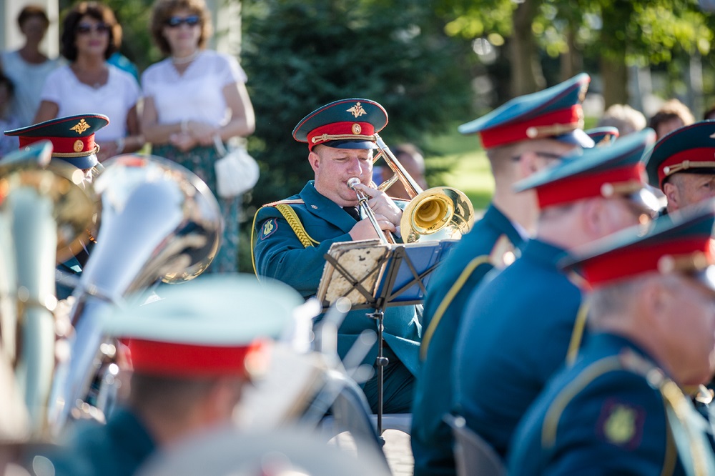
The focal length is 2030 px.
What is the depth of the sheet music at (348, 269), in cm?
805.5
